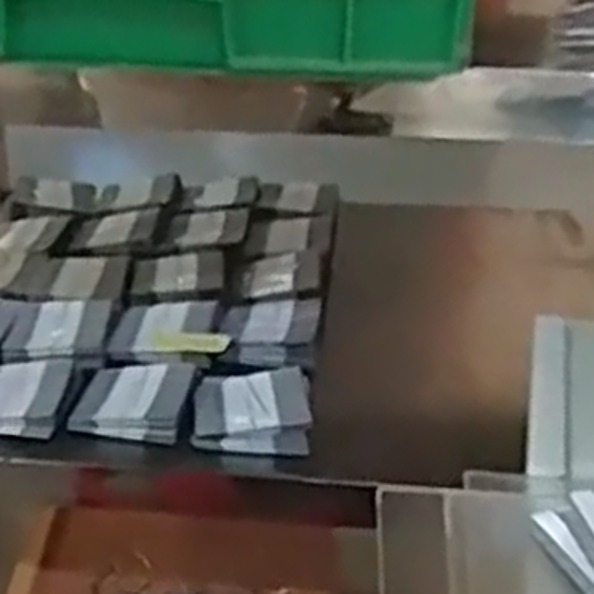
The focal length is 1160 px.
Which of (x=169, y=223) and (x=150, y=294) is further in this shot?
(x=169, y=223)

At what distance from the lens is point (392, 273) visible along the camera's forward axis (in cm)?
109.1

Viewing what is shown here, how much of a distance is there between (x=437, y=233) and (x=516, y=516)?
593mm

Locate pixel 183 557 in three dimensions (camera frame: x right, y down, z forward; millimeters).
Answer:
(-111, 257, 1119)

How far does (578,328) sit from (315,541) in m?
0.455

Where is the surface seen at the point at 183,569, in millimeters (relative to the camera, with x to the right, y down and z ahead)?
(-111, 268, 1117)

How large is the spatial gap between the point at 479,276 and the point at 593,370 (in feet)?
1.264

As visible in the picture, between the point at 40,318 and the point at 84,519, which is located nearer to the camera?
the point at 40,318

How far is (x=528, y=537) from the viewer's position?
0.527 metres

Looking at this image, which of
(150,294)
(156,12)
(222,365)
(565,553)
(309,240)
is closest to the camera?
(565,553)

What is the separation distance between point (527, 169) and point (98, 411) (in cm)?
64.4

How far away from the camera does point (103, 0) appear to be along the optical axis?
61.8 cm

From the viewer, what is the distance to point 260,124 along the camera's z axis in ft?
4.085

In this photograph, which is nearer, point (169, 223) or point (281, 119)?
point (169, 223)

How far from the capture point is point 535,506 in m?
0.552

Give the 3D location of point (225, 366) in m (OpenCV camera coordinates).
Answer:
(-0.054, 0.052, 0.869)

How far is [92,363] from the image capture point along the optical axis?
86.9 centimetres

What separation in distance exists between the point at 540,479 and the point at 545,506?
0.143 feet

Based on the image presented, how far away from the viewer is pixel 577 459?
2.002 ft

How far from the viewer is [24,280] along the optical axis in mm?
993

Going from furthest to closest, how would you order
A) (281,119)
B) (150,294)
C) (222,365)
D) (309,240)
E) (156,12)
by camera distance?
(281,119)
(309,240)
(150,294)
(222,365)
(156,12)

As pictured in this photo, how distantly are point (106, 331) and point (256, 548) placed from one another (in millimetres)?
318

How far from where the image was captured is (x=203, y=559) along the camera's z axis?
111.8 cm
